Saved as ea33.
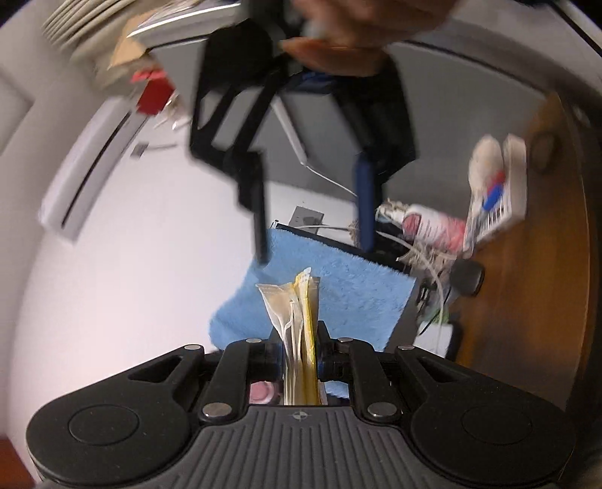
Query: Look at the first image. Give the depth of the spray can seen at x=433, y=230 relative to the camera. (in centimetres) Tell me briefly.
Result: About 51.3 centimetres from the camera.
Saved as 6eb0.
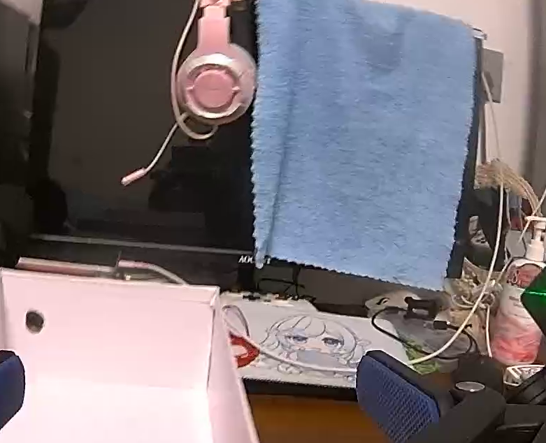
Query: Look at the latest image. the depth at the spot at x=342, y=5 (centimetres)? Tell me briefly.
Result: Somewhere near 62.2 centimetres.
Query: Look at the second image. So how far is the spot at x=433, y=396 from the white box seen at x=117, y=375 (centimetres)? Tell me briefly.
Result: Looks like 42.7 centimetres.
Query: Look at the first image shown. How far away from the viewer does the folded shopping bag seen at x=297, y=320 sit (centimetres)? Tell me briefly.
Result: Roughly 12.5 centimetres.
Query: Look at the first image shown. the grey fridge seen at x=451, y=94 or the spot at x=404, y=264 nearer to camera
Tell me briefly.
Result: It's the grey fridge seen at x=451, y=94.
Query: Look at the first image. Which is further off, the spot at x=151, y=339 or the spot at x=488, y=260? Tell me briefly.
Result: It's the spot at x=151, y=339.
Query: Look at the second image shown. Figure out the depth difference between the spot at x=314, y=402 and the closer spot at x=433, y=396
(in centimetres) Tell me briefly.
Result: 41.4 centimetres behind.
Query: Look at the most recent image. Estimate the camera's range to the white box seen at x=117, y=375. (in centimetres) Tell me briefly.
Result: It's about 47.1 centimetres away.
